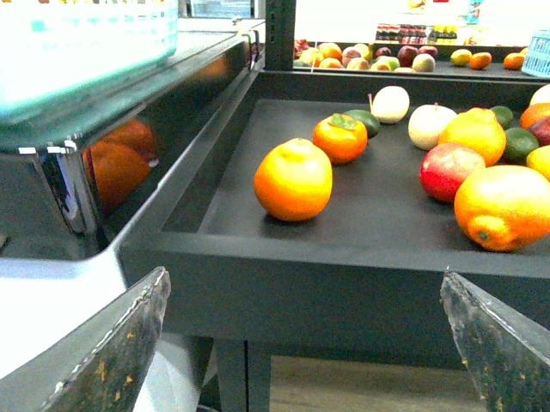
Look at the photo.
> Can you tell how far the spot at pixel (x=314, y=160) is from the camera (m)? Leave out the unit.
0.377
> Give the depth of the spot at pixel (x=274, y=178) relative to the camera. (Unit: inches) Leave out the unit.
14.4
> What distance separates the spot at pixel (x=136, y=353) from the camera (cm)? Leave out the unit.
8.2
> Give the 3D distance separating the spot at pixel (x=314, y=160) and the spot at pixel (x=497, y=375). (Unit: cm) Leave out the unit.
31.2
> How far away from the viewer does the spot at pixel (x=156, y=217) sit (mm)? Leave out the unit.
260
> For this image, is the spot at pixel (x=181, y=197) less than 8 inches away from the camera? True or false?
False
